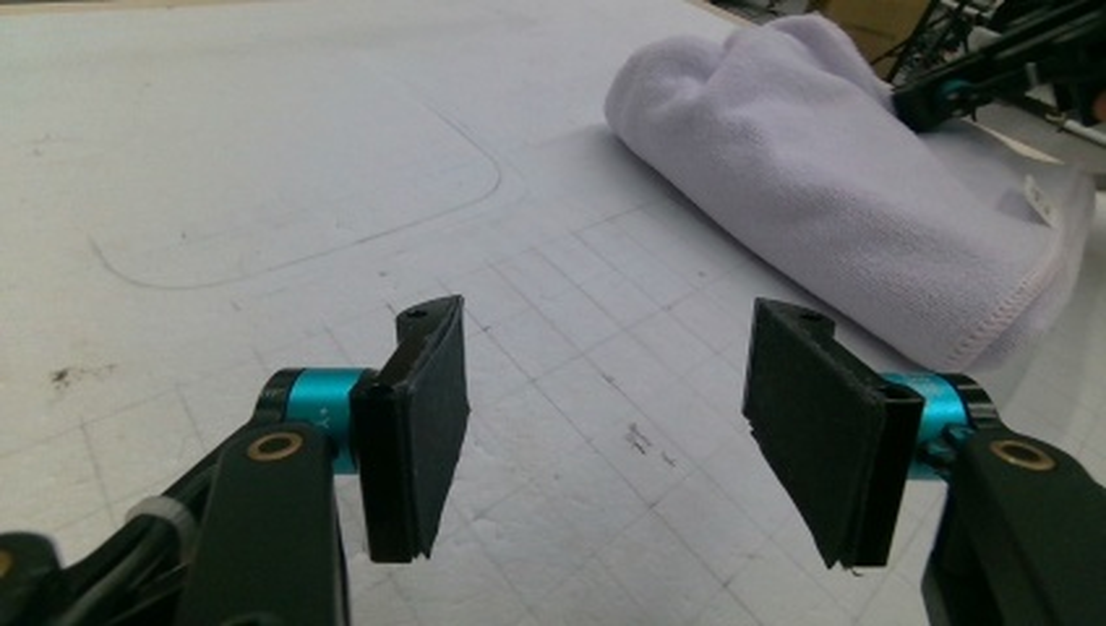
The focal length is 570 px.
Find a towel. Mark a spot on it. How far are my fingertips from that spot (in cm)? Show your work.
Where the fingertips would meet: at (601, 350), depth ≈ 11.4 cm
Towel: at (927, 228), depth ≈ 19.0 cm
Forward = object depth - fingertip depth = 19.0 - 11.4 = 7.6 cm
Right of the fingertips ≈ 11.7 cm
Down from the fingertips ≈ -3.6 cm
Total distance = √(forward² + right² + down²) = √(7.6² + 11.7² + (-3.6)²) = 14.4 cm
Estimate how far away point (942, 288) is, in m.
0.183
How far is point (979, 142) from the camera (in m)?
0.283
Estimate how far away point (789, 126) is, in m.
0.227
